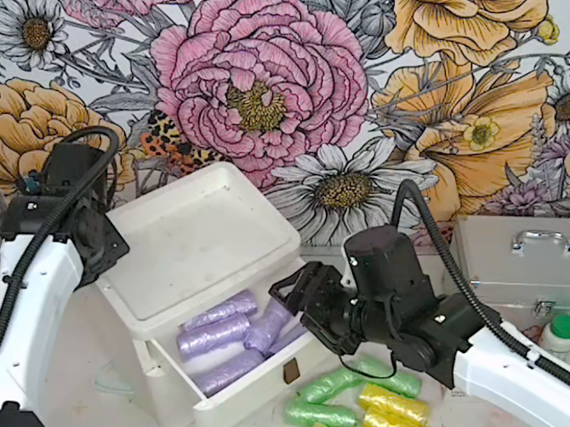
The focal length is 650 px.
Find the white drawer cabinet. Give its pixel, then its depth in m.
(176, 236), 0.933 m
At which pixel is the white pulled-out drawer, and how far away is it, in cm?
(157, 350), 81.6 cm
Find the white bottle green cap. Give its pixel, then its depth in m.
(560, 335), 1.000 m
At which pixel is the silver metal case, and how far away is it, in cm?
(515, 263), 101.4 cm
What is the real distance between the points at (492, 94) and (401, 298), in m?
0.551
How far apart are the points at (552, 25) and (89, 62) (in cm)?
69.2
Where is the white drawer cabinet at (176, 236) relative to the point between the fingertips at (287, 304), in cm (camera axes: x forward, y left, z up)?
10.6, 16.1, 9.9
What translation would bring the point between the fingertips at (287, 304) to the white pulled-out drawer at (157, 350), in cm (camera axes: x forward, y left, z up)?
-1.1, 16.3, -5.8
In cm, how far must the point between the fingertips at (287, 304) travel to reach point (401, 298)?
22.6
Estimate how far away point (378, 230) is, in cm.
66.1
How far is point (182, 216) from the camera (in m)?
0.952
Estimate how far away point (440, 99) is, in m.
1.036
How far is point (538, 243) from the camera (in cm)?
104.7
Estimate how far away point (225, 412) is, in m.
0.773
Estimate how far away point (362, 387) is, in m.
1.024
